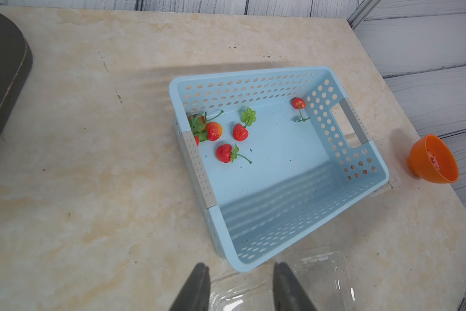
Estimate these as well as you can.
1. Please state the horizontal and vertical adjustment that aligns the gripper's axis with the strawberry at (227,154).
0.7cm to the left; 5.5cm down
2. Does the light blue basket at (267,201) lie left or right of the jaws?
right
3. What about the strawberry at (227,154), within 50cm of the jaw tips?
yes
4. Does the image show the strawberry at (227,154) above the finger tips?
yes
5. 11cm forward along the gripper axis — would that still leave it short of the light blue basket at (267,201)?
yes
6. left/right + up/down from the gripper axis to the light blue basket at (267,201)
5.1cm to the right; 12.2cm down
